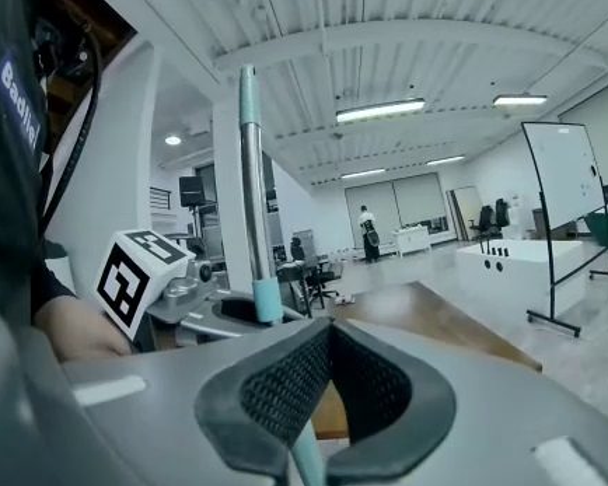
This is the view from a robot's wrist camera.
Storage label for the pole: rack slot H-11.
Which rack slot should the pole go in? Slot H-11
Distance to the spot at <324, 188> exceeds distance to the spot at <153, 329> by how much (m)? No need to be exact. 5.7 metres
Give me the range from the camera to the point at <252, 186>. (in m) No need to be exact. 0.2 metres
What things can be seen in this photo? There are black gripper jaws, a silver and teal pole, a cube with black-and-white markers, a wooden surface, a whiteboard, office chairs, a person in the background and ceiling lights.
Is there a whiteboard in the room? Yes, a whiteboard on a stand is on the right side of the room.
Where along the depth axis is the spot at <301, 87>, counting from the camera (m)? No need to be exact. 2.1 metres
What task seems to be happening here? Someone seems to be using hand-held grippers to handle a silver and teal pole.
